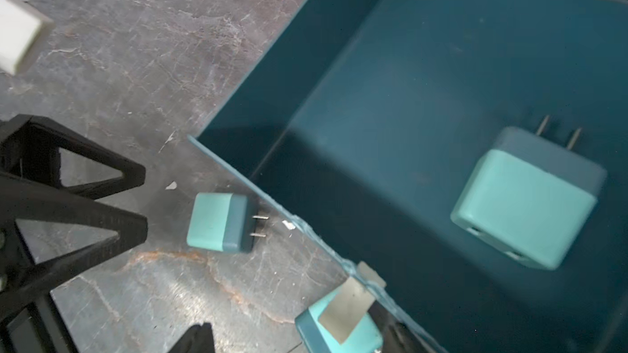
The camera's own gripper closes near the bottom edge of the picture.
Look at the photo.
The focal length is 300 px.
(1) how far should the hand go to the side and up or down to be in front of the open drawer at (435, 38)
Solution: Needs 80 mm right and 72 mm up to point at the open drawer at (435, 38).
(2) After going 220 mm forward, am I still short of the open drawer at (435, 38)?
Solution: Nope
